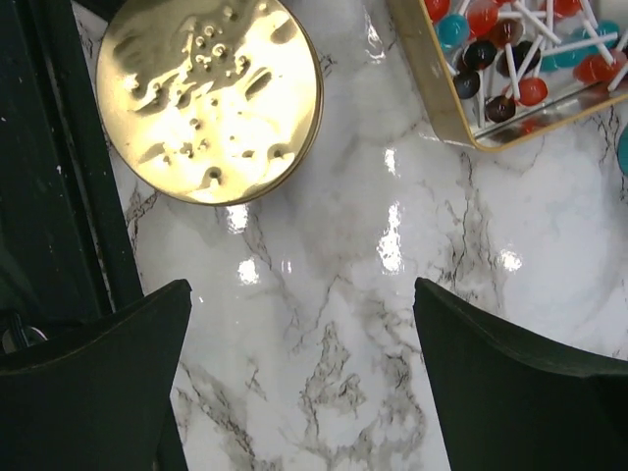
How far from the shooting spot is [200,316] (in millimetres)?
242

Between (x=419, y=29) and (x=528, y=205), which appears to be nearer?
(x=419, y=29)

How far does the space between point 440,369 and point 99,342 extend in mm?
94

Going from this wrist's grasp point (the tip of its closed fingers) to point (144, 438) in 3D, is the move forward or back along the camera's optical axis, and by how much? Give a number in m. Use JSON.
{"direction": "back", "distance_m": 0.040}

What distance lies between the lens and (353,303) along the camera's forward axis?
0.779 ft

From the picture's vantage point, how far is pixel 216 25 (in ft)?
0.44

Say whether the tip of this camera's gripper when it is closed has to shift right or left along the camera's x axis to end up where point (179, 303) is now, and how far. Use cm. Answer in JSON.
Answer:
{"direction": "left", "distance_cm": 4.3}

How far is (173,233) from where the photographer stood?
0.23 m

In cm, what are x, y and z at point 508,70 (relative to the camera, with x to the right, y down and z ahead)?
(9.5, -8.3, 19.0)

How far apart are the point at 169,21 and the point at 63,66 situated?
4.24 inches

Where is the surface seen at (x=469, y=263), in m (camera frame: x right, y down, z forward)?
(0.091, 0.015, 0.228)

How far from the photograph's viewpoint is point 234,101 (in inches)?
5.47

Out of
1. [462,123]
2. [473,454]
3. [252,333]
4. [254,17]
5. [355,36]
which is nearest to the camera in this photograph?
[473,454]

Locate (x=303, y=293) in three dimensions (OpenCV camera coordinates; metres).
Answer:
(-0.008, 0.034, 0.236)

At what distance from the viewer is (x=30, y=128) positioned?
210 millimetres

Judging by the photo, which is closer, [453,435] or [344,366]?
[453,435]

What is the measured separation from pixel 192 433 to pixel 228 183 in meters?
0.21

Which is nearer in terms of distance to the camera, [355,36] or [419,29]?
[419,29]

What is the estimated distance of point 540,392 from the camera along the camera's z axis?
6.5cm

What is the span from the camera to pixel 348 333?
0.24 m

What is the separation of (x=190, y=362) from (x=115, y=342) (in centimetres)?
17.2

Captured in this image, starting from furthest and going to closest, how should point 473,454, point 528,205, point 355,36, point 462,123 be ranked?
point 528,205 → point 355,36 → point 462,123 → point 473,454

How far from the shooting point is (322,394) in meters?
0.26

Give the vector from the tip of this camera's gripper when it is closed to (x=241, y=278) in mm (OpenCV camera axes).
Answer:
(-39, 5, 85)

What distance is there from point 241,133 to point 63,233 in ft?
0.51

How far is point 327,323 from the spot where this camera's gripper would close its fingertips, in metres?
0.10

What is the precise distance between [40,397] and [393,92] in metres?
0.19
